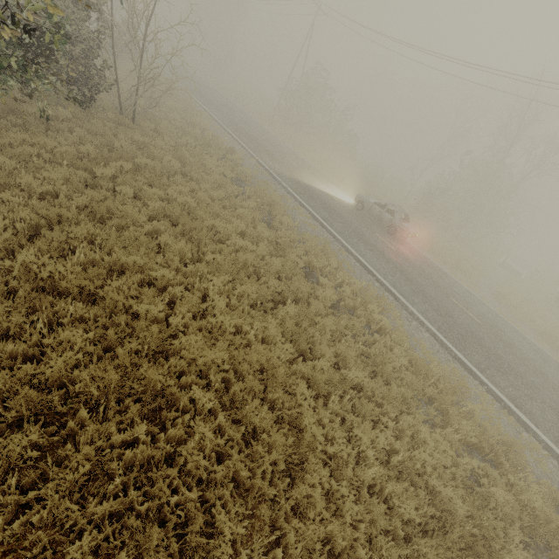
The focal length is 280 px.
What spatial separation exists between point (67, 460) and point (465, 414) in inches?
315

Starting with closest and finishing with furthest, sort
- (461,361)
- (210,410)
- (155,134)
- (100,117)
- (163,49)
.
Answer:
1. (210,410)
2. (461,361)
3. (100,117)
4. (155,134)
5. (163,49)

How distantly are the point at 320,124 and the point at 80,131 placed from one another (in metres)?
29.8

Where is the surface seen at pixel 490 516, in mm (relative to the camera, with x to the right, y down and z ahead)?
(3588, 4033, 4754)

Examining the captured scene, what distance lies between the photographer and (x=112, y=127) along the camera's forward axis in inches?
460

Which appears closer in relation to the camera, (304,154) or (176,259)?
(176,259)

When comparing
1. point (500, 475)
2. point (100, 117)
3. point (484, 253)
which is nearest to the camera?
point (500, 475)

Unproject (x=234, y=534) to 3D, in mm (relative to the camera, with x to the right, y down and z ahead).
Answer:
(-588, 3329, 3654)

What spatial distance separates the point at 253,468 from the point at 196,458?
102 centimetres

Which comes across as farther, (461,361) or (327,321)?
(461,361)

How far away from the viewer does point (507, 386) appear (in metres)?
8.79

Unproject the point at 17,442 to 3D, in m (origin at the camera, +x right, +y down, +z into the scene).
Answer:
(-3.05, 1.89, 3.25)

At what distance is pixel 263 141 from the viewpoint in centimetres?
2216

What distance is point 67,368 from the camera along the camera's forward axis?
3945 mm

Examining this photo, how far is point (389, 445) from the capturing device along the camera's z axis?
18.2 ft

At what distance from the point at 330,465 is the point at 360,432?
836 millimetres

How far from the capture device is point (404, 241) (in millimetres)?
17062

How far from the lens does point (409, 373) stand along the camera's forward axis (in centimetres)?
682

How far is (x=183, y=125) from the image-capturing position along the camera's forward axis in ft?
50.3

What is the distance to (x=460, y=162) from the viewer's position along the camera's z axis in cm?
2642

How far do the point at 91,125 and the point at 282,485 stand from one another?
12.6m

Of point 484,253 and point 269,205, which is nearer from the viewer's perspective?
point 269,205
